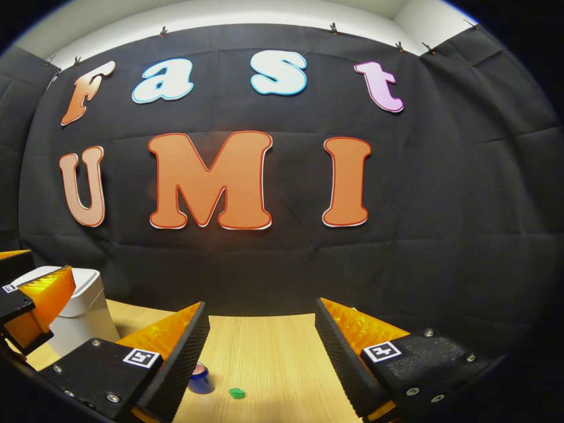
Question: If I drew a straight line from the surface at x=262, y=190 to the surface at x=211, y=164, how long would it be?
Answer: 15.9 cm.

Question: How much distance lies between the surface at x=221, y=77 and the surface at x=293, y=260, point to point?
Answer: 68.3 cm.

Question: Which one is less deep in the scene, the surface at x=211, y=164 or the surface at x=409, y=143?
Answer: The surface at x=211, y=164.

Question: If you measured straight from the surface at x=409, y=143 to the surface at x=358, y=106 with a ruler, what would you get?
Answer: 23.1 cm.

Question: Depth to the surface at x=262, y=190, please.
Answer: 57.2 cm.

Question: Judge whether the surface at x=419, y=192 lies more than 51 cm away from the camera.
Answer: Yes.

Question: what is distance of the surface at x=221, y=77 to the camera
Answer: 53.2 cm.

